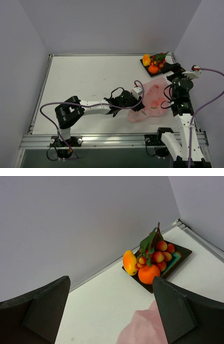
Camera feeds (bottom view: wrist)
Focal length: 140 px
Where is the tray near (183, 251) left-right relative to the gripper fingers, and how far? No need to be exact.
Right: 10 in
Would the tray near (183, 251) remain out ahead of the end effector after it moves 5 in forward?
Yes
